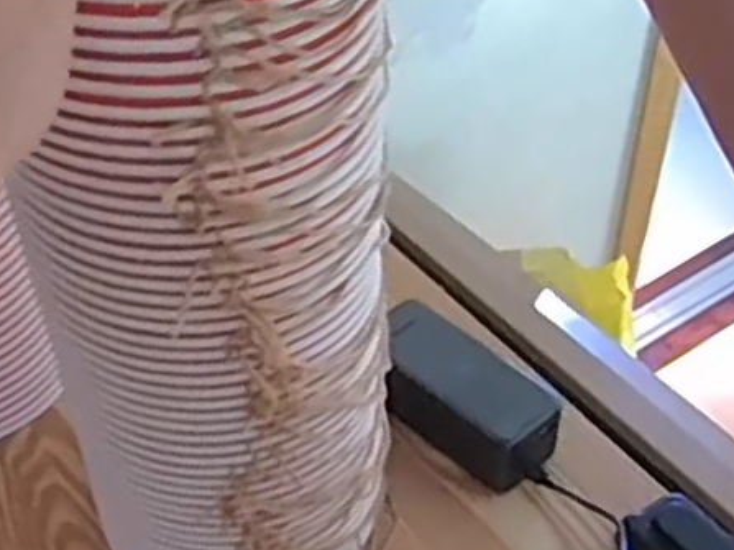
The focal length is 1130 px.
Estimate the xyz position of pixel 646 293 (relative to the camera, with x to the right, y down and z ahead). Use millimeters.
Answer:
(462, 35, 1876)

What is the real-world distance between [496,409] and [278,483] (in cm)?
16.9

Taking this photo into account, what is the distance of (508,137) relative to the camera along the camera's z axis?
132.7 centimetres

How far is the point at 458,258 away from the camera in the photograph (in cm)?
85.8

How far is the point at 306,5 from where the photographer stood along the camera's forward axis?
1.315 ft

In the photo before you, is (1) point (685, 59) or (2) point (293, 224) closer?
(1) point (685, 59)

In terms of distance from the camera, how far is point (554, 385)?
2.467 feet

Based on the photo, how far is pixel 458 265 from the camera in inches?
33.63

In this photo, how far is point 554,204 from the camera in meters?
1.386

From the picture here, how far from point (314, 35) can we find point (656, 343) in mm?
1554

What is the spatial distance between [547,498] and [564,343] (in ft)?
0.502

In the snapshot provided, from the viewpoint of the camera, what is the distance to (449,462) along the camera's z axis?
0.691 m

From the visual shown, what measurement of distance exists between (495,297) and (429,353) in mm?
157

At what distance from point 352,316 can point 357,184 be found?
0.234 feet

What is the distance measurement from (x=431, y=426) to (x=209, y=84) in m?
0.362

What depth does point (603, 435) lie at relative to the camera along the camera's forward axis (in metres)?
0.706

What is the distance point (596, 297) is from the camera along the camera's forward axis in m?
1.237

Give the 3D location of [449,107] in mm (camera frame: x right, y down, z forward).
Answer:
(94, -186, 1324)

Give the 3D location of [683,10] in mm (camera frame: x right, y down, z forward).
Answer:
(105, -86, 388)
